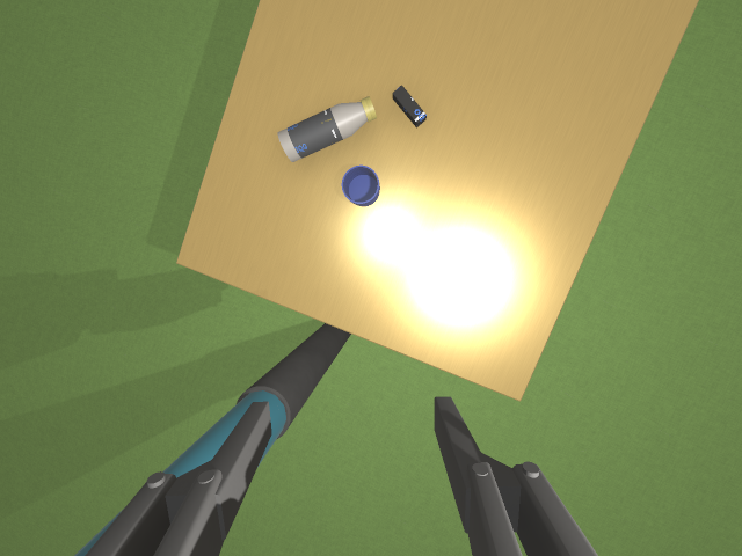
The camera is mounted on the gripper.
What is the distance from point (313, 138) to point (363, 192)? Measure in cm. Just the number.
10.0
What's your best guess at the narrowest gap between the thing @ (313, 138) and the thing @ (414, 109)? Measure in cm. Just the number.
3.2
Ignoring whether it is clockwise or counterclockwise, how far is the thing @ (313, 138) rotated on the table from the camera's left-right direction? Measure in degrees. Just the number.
22
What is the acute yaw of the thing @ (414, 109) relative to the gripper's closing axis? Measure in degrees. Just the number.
52
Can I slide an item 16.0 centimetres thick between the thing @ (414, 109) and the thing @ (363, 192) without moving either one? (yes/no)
no
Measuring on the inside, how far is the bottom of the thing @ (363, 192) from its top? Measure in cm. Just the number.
3.6
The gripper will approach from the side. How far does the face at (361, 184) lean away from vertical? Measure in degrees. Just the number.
90
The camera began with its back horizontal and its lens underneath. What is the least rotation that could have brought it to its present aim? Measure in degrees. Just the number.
7
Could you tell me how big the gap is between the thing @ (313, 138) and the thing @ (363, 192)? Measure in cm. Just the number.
4.9
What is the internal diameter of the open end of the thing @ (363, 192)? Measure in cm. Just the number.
4.8
